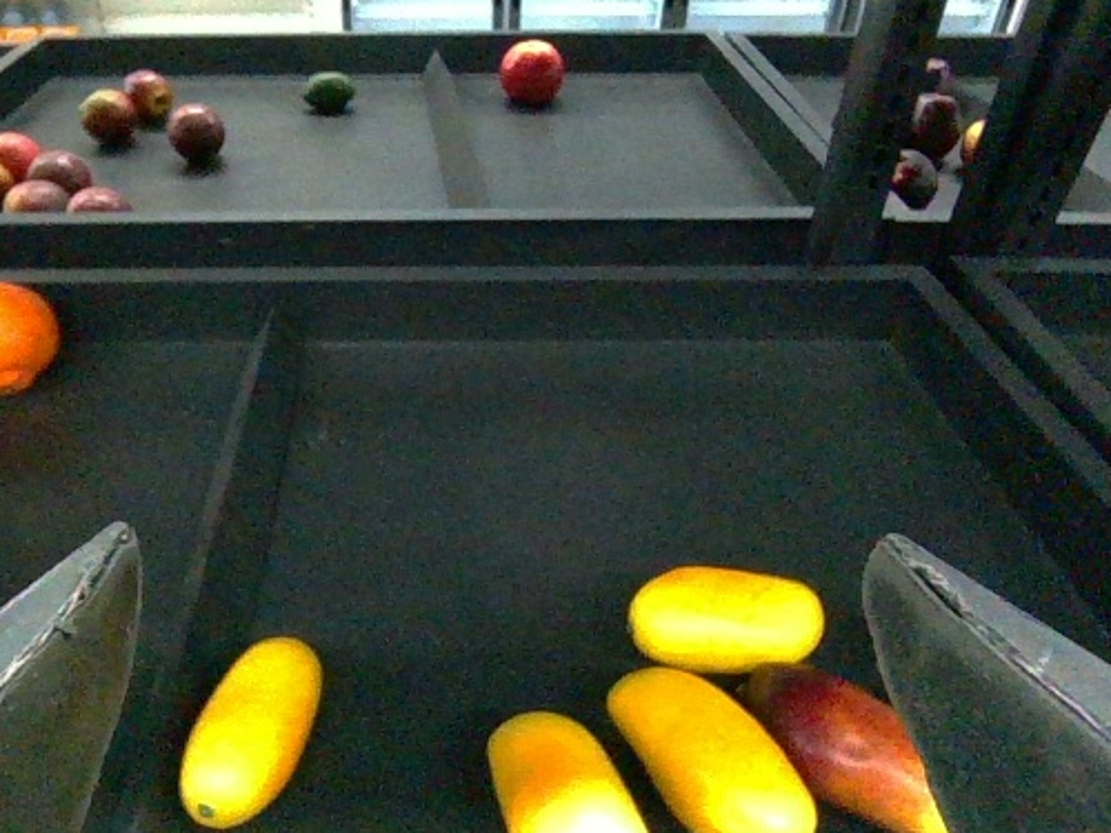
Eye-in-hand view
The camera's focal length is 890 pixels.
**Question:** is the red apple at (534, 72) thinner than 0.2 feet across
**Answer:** No.

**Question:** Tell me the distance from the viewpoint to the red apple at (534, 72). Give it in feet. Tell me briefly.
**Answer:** 4.5 feet, roughly.

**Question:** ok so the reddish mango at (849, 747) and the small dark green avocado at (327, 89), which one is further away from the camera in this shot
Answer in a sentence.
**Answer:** My answer is the small dark green avocado.

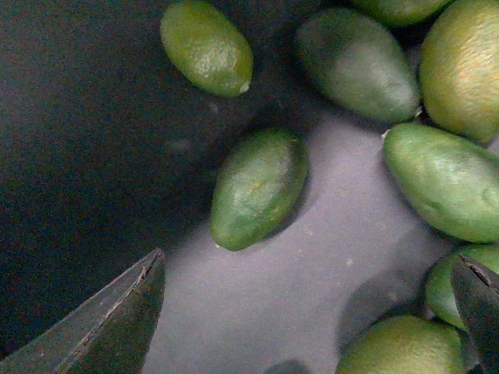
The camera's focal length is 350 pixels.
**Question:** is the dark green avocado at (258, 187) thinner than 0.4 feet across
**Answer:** Yes.

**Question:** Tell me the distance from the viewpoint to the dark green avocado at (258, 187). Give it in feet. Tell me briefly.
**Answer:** 0.7 feet, roughly.

